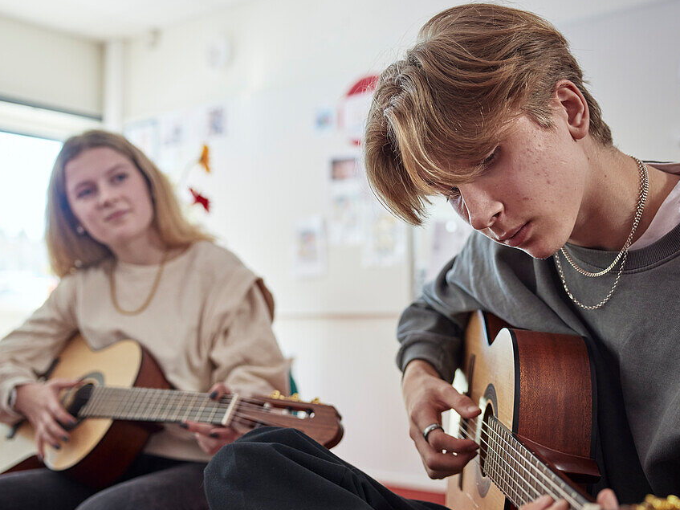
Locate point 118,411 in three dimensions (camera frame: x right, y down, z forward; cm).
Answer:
(-45, 32, 142)

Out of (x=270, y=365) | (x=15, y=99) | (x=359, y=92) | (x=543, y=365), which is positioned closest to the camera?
(x=543, y=365)

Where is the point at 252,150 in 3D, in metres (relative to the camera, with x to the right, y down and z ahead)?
(-0.45, -0.54, 3.63)

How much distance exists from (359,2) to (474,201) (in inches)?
105

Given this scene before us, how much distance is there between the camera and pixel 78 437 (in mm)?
1462

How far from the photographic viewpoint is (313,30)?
3.44m

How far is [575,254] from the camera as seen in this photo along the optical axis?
99 cm

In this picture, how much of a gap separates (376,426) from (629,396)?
2296 millimetres

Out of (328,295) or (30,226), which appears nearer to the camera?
(328,295)

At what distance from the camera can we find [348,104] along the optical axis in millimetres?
3253

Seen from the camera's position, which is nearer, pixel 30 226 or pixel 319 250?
pixel 319 250

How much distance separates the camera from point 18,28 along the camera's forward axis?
3.95m

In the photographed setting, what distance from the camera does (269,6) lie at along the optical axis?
363 cm

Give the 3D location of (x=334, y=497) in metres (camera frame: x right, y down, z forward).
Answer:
(-0.01, 0.28, 0.79)

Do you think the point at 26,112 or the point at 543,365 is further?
the point at 26,112

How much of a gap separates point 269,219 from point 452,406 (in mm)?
2558

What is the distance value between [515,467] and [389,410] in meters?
2.32

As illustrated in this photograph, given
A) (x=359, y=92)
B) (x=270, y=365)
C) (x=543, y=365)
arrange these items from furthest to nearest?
(x=359, y=92) > (x=270, y=365) > (x=543, y=365)

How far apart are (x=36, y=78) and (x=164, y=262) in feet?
9.29

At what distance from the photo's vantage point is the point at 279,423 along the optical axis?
121 cm

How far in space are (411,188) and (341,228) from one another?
233cm

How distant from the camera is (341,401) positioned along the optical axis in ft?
10.6

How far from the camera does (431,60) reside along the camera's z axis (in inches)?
33.7
